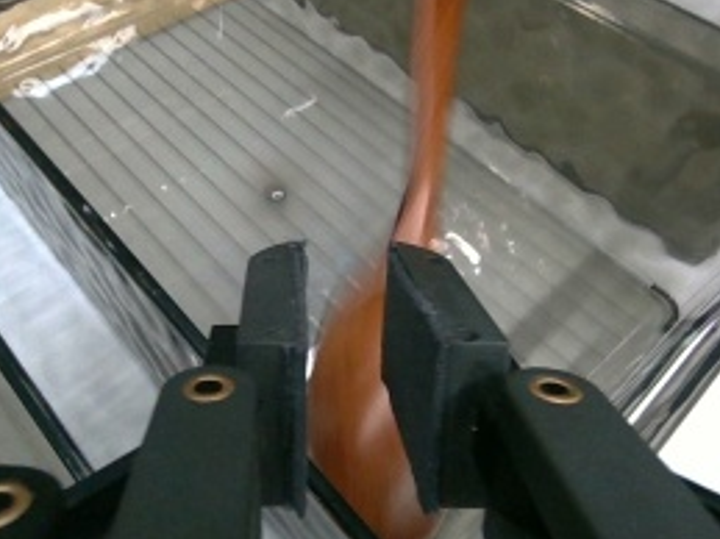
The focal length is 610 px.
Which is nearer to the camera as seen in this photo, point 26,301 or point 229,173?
point 26,301

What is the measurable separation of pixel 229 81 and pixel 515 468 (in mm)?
229

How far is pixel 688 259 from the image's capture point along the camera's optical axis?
227 mm

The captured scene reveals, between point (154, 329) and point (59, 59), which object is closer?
point (154, 329)

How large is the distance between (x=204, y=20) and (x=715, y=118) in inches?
8.38

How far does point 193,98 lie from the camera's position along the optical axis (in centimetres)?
24.9

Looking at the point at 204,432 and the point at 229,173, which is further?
the point at 229,173

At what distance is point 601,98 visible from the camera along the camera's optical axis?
0.671 feet

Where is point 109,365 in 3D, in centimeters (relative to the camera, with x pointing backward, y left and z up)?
(-17.9, 7.7, -3.0)

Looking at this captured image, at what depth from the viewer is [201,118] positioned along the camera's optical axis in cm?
24.3

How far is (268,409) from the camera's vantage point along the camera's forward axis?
0.077m

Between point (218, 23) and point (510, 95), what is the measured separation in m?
0.142

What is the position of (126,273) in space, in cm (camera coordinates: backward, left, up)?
(-11.7, 4.7, -0.1)

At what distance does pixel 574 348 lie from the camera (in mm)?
206

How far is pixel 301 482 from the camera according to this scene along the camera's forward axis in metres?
0.077

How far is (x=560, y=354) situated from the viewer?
204 millimetres

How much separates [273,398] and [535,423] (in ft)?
0.102

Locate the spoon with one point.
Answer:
(435, 90)
